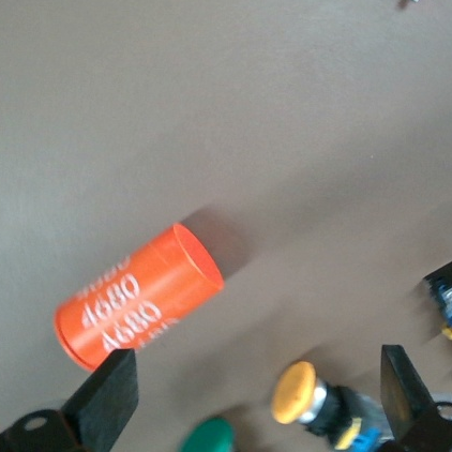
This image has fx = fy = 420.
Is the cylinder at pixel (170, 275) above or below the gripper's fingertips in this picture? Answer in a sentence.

In the picture, the cylinder at pixel (170, 275) is above the gripper's fingertips.

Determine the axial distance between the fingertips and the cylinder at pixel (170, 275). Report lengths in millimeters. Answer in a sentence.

The cylinder at pixel (170, 275) lies ahead of the gripper tips, along the gripper axis, by 55 mm.

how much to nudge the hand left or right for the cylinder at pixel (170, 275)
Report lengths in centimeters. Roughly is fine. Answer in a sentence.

Measured sideways from the fingers, the position of the cylinder at pixel (170, 275) is 5 cm left.

